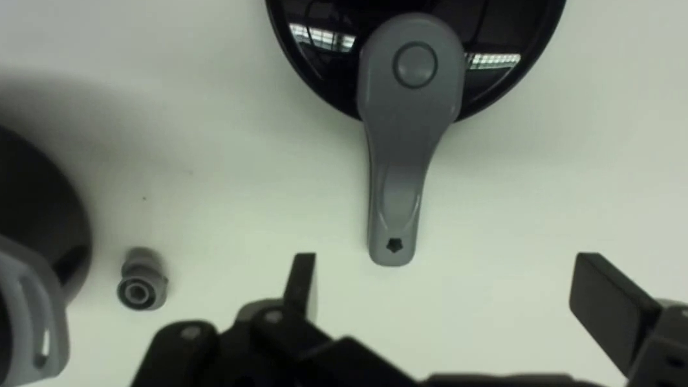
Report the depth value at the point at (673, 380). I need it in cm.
8.4 centimetres

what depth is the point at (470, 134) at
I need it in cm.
22.2 centimetres

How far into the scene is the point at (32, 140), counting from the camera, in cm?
21.7 centimetres

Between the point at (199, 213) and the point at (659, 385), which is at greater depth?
the point at (199, 213)

